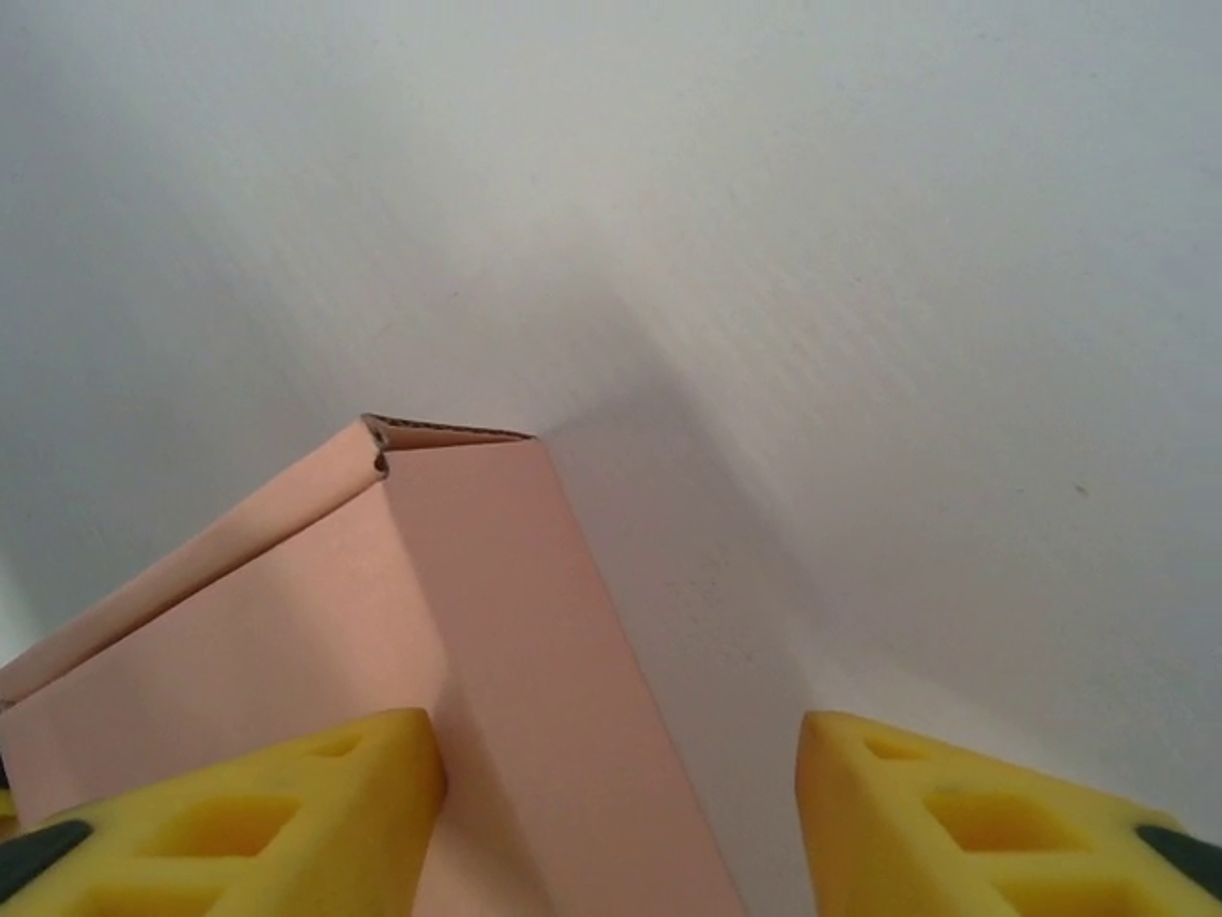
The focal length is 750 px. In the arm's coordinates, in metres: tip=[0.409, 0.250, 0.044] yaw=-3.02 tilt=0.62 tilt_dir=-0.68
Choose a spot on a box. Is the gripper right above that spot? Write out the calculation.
Box: pixel (518, 652)
Where the gripper would land: (700, 676)
Offset right in the picture ≈ -0.014 m
Offset up in the picture ≈ 0.010 m
Picture right, in the arm's axes = (cos(yaw), sin(yaw)) = (cos(-3.02), sin(-3.02)) = (-0.993, -0.121)
Picture up, in the arm's axes = (-sin(yaw), cos(yaw)) = (0.121, -0.993)
Move = offset right × picture right + offset up × picture up = -0.014 × (-0.993, -0.121) + 0.010 × (0.121, -0.993) = (0.015, -0.008) m
Goal = tip + move = (0.409, 0.250) + (0.015, -0.008) = (0.424, 0.242) m
Length of the move = √(0.015² + (-0.008)²) = 0.017 m
Lined up (within 0.02 m)? 0.017 < 0.02, so yes
